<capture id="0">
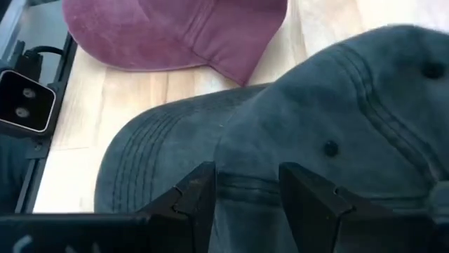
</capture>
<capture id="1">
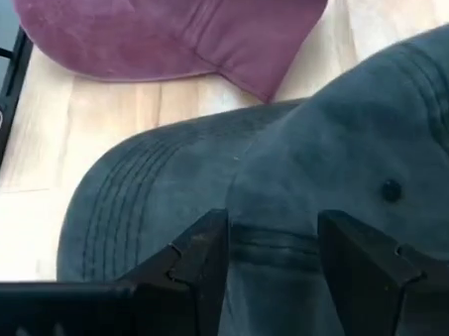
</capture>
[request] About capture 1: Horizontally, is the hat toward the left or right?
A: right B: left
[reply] B
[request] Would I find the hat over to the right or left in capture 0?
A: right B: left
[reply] B
